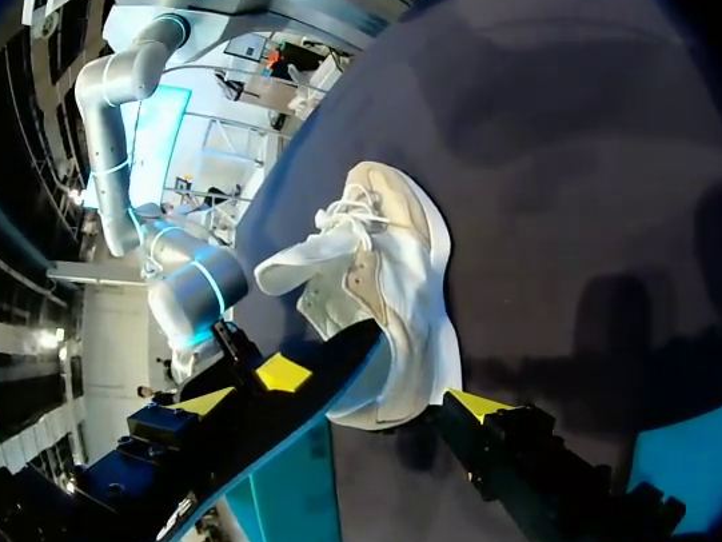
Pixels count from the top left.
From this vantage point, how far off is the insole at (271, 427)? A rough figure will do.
I'd say 147 mm.
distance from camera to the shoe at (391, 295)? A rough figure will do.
The shoe at (391, 295) sits about 218 mm away.
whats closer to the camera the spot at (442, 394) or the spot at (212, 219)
The spot at (442, 394), by the look of it.
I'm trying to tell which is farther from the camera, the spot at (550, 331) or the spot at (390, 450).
The spot at (390, 450).
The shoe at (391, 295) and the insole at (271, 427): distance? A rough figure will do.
Roughly 130 mm in a straight line.
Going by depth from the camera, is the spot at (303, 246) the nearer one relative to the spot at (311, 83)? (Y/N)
Y.
